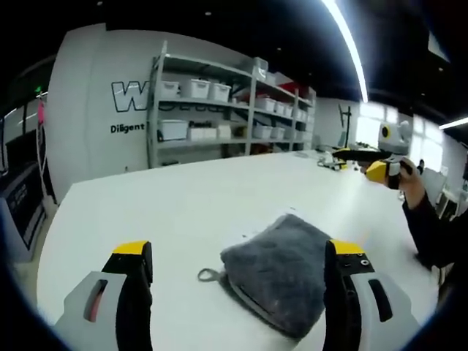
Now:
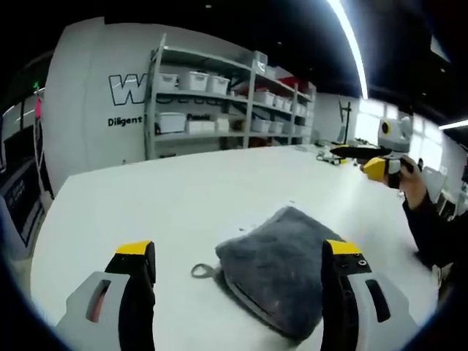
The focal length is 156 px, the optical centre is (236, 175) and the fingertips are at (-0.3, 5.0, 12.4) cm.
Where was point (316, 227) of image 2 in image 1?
[315, 233]
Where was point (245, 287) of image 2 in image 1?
[248, 289]
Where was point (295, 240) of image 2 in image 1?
[294, 246]
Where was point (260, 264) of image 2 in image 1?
[261, 268]
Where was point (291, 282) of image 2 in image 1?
[290, 285]
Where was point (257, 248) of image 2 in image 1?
[258, 253]
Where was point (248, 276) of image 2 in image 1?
[250, 280]
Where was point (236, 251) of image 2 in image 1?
[239, 257]
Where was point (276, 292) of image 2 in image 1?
[275, 293]
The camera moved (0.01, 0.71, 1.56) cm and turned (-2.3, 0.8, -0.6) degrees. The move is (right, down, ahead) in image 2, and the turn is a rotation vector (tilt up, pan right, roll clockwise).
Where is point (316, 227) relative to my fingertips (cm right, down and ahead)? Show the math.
Same point in image 1: (315, 233)
Lens distortion: too large to triangulate
Estimated depth ≈ 23.6 cm
Right of the camera ≈ 14.1 cm
Down from the camera ≈ 9.0 cm
From the fingertips = (right, down, depth) - fingertips = (14.1, 9.0, 23.6) - (-0.3, 5.0, 12.4) = (14.4, 4.0, 11.2) cm
Would the fingertips close on that exact spot? no
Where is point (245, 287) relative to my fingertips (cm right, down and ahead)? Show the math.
Same point in image 1: (248, 289)
Lens distortion: too large to triangulate
Estimated depth ≈ 14.5 cm
Right of the camera ≈ 1.0 cm
Down from the camera ≈ 12.9 cm
From the fingertips = (right, down, depth) - fingertips = (1.0, 12.9, 14.5) - (-0.3, 5.0, 12.4) = (1.3, 7.9, 2.1) cm
Would the fingertips close on that exact spot? no
